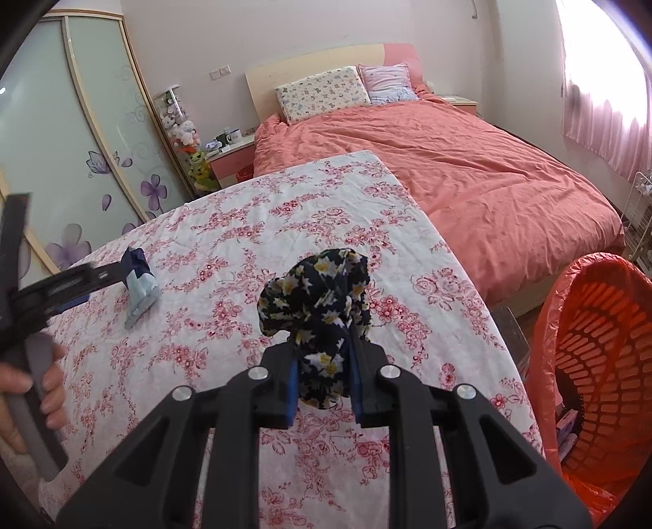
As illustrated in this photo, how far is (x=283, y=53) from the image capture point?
4.916 ft

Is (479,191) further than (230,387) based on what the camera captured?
Yes

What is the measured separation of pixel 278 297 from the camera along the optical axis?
113 mm

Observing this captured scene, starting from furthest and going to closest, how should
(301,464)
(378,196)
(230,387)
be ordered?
(378,196) → (301,464) → (230,387)

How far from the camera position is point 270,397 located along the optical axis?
69 millimetres

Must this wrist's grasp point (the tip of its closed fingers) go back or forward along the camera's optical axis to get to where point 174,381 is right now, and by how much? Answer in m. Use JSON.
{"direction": "forward", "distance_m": 0.027}

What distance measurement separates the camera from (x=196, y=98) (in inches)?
62.99

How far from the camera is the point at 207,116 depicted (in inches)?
68.57

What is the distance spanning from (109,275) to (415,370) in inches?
9.77

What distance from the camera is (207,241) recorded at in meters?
0.280

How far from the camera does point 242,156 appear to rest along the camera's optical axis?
1717 millimetres

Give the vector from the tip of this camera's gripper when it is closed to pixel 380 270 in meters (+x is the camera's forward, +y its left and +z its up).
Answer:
(0.064, -0.043, 0.033)

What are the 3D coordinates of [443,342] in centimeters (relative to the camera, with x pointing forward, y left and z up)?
(14.1, -7.5, -4.8)

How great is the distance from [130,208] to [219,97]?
1194mm

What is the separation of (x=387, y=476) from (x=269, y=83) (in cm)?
224.1

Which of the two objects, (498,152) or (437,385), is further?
(498,152)

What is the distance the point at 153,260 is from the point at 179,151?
206.3 centimetres

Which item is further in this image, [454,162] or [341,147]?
[341,147]

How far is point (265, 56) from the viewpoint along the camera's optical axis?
1.490 meters

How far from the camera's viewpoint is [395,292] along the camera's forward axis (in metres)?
0.176

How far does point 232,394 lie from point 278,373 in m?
0.019

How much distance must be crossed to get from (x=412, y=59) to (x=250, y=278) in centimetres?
244.8

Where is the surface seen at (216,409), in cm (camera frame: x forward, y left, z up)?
(6.3, 3.3, -4.4)

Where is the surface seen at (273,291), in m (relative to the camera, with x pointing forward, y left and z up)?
(0.115, 0.024, -0.012)

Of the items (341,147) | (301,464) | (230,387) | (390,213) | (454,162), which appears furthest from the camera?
(341,147)

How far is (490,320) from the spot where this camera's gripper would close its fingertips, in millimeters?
113

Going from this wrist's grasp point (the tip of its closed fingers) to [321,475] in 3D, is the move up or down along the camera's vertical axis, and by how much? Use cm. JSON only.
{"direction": "down", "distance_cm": 7.7}
